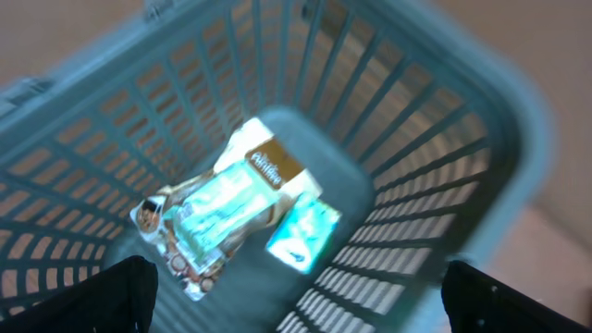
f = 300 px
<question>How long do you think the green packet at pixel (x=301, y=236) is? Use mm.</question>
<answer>76 mm</answer>
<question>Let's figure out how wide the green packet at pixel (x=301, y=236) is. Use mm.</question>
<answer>52 mm</answer>
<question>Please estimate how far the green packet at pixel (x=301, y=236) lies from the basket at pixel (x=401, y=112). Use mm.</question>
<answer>174 mm</answer>
